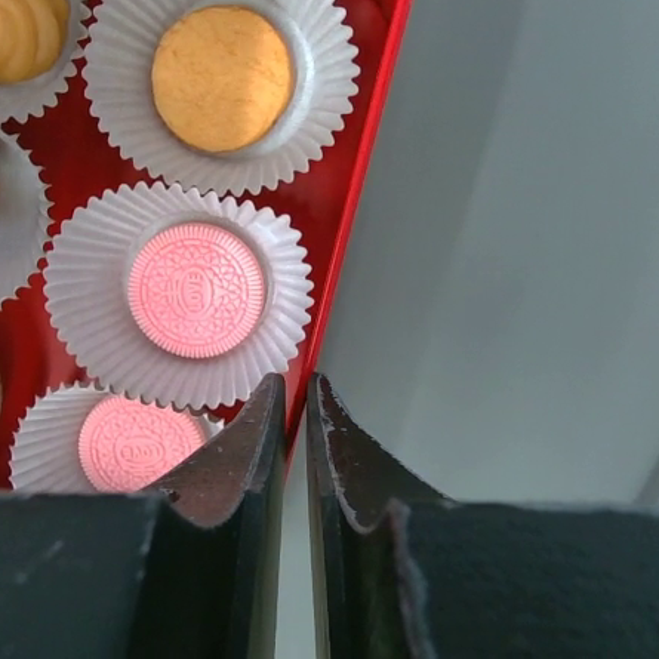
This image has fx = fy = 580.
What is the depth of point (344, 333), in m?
0.20
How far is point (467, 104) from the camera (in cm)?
18.5
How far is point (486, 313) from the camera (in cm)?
19.8
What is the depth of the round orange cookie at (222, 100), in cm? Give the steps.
Physical size ≈ 3.9 cm
Edge pixels: (222, 6), (222, 151)
Size in the image = 151 - 6 = 145 px
Depth = focal length · physical size / size in the image = 580 · 3.9 / 145 = 15.6 cm
